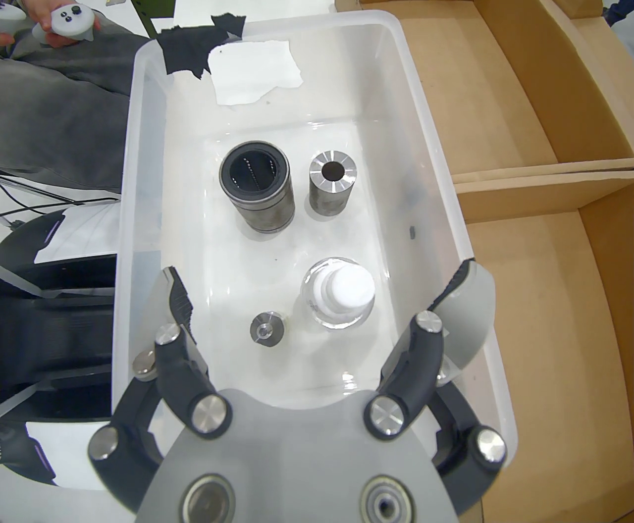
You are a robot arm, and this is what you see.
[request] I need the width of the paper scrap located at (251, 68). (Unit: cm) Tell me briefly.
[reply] Somewhere near 4.8 cm.
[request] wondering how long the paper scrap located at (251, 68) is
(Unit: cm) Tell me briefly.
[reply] I'd put the paper scrap located at (251, 68) at 7.2 cm.
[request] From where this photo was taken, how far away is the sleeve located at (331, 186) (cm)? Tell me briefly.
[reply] Estimated at 18.8 cm.
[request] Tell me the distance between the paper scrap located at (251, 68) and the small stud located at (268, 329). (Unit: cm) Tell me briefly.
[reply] My estimate is 21.1 cm.
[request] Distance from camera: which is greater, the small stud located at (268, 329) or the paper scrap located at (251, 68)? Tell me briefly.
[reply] The paper scrap is more distant.
